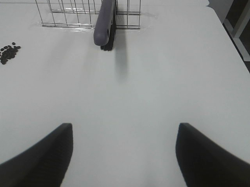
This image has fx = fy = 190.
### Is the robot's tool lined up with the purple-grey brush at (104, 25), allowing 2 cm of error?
no

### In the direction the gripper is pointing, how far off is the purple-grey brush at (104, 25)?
29.2 cm

